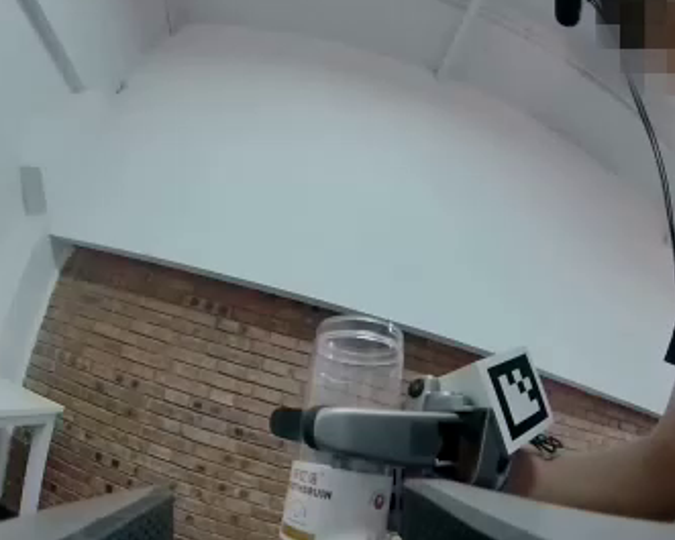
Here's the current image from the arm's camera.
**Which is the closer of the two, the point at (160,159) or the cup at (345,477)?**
cup at (345,477)

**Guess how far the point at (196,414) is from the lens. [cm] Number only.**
103.6

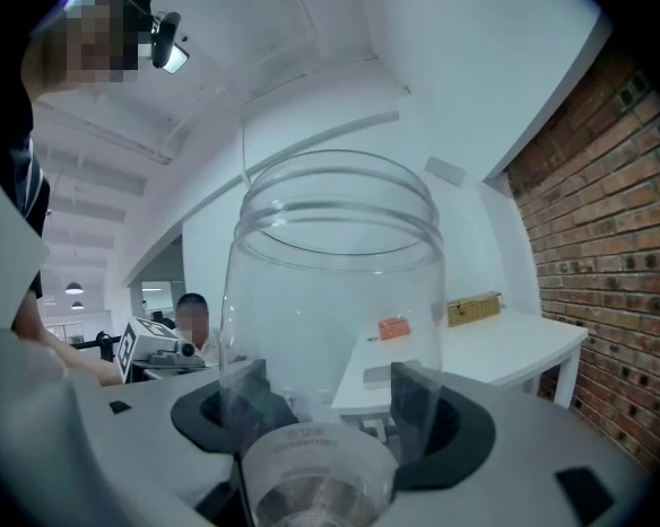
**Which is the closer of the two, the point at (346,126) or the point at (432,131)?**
point at (432,131)

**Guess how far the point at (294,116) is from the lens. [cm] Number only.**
116.1

